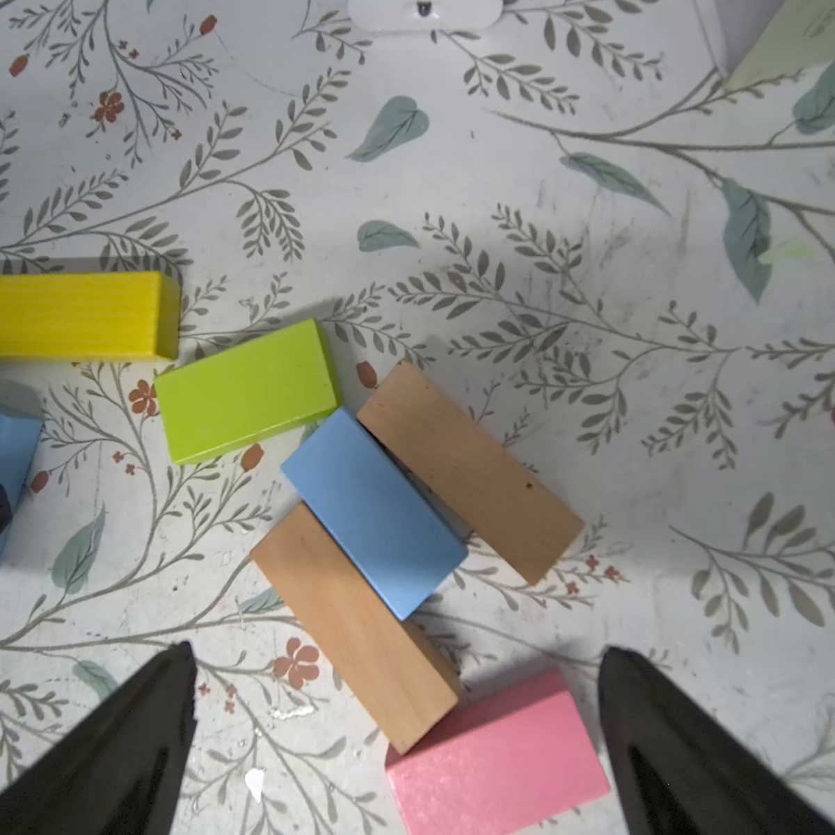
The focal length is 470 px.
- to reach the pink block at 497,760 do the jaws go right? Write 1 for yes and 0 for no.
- 1
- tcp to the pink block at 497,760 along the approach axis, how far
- 0.8 inches more.
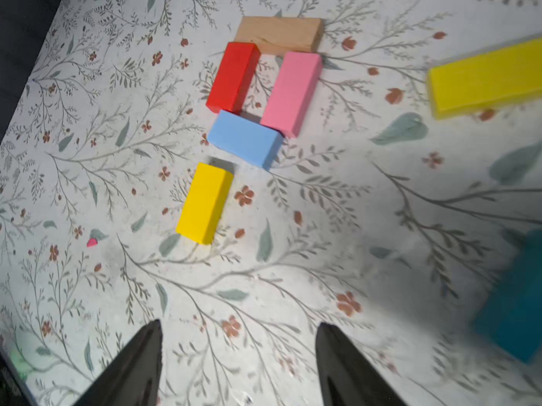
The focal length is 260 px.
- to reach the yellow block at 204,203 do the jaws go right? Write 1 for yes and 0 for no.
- 0
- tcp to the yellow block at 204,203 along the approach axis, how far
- 5.0 inches more.
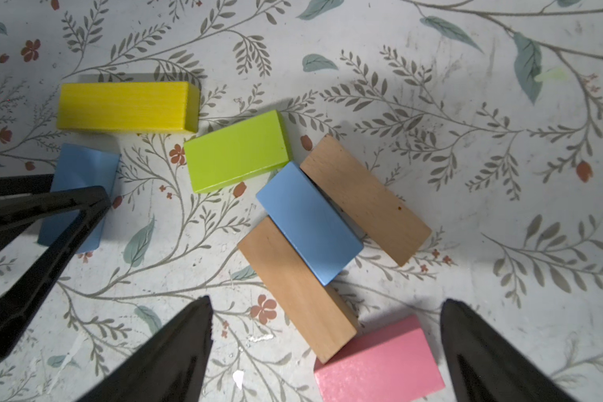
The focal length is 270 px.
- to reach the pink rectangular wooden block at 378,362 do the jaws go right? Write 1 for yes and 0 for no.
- 1
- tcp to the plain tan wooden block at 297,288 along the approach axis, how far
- 1.5 inches more.
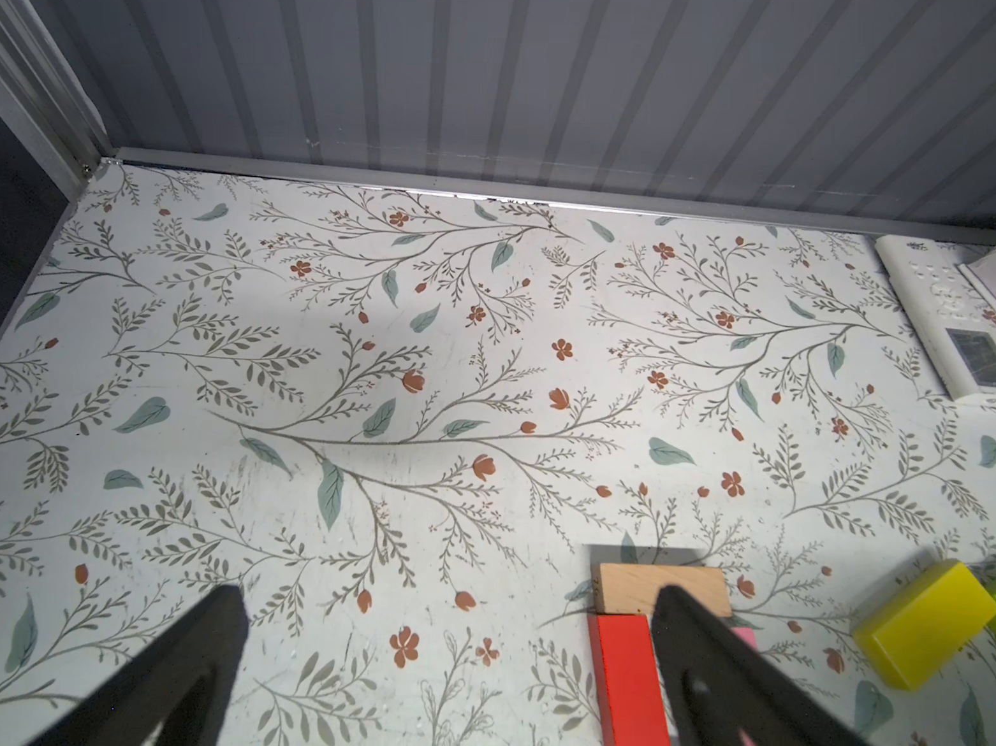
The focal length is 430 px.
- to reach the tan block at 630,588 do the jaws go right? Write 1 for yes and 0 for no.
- 1
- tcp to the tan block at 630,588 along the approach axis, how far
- 4.0 inches more.
